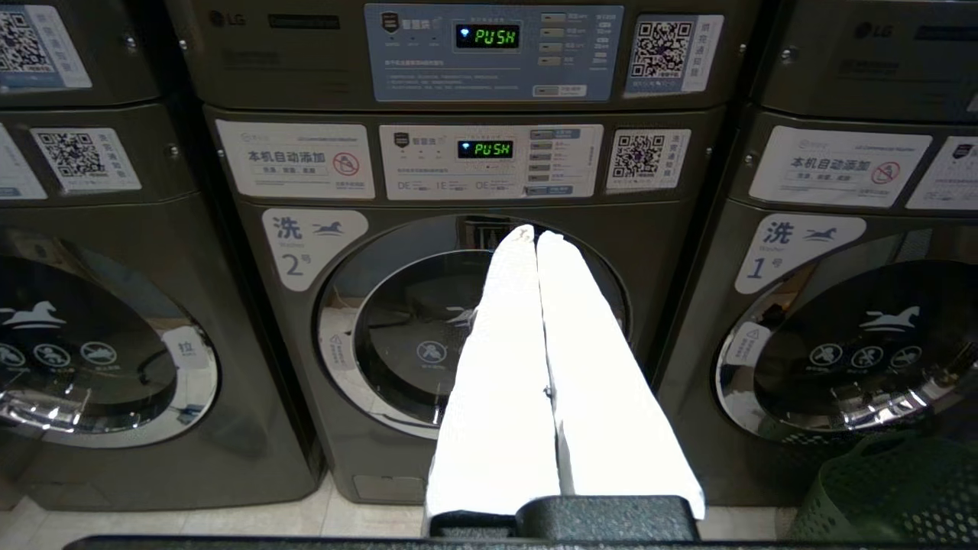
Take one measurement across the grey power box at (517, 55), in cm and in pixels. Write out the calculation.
Real span: about 64.9 cm
Endpoints: (185, 55), (741, 55)
Span in pixels = 741 - 185 = 556 px
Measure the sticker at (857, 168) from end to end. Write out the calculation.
Real span: about 19.4 cm
Endpoints: (760, 162), (912, 172)
Span in pixels = sqrt((912 - 760)^2 + (172 - 162)^2) = 152 px
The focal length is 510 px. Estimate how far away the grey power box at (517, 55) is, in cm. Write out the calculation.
Depth = focal length * real span / span in pixels = 510 * 64.9 / 556 = 59.5 cm
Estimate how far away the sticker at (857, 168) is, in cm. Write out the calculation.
Depth = focal length * real span / span in pixels = 510 * 19.4 / 152 = 65.1 cm
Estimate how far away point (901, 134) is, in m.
0.626
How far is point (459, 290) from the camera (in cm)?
81.5
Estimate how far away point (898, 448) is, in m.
1.052
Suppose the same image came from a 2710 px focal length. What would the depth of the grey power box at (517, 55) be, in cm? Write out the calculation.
Depth = focal length * real span / span in pixels = 2710 * 64.9 / 556 = 316.3 cm
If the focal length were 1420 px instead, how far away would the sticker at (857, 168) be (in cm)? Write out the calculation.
Depth = focal length * real span / span in pixels = 1420 * 19.4 / 152 = 181.2 cm
